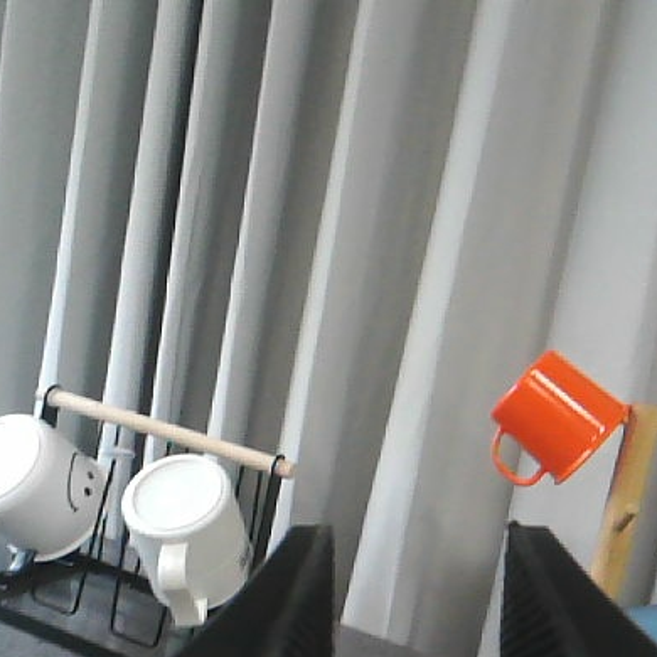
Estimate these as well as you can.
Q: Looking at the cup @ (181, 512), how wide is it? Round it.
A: Best guess: 7 cm.
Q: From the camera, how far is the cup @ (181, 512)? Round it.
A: Estimated at 59 cm.
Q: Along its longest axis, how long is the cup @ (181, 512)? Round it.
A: 11 cm or so.
